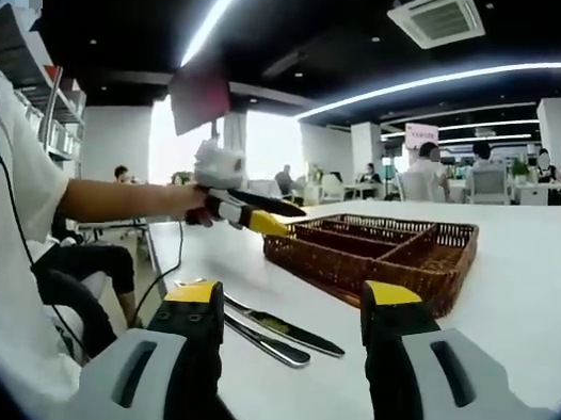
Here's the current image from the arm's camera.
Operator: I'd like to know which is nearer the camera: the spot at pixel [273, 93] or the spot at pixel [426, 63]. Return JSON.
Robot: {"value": "spot at pixel [426, 63]"}
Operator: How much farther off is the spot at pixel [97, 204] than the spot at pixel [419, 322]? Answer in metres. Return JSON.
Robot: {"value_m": 0.21}
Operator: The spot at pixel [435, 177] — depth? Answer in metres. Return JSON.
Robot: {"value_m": 1.82}
